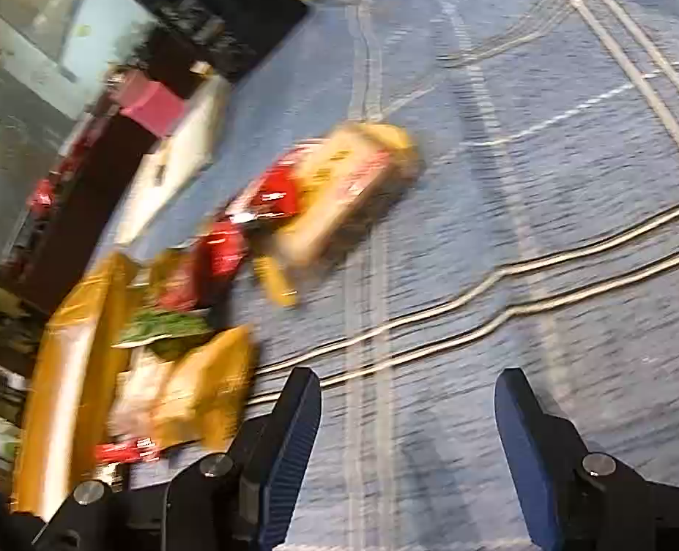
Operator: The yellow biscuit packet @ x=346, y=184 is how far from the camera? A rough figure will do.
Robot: 222 millimetres
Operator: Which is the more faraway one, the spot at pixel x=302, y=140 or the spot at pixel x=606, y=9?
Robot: The spot at pixel x=302, y=140
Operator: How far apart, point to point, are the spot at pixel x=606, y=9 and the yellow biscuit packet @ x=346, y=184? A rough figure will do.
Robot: 172 millimetres
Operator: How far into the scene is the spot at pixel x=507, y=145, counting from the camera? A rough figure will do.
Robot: 187 millimetres
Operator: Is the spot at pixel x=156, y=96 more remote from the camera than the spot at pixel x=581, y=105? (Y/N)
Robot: Y
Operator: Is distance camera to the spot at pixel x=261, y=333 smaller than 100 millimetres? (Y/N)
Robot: N
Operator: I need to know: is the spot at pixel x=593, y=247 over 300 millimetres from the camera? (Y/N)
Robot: N
